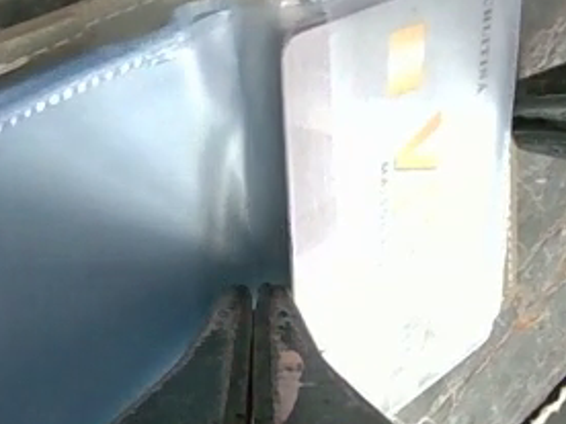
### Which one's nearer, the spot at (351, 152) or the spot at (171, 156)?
spot at (171, 156)

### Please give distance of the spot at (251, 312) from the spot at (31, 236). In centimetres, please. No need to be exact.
3

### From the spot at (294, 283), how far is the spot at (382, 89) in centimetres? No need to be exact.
3

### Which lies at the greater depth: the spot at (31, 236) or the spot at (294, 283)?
spot at (294, 283)

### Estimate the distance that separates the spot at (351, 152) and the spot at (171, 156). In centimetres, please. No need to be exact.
3

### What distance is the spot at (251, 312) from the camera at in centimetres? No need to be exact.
13

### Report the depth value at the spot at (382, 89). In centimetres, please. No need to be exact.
14

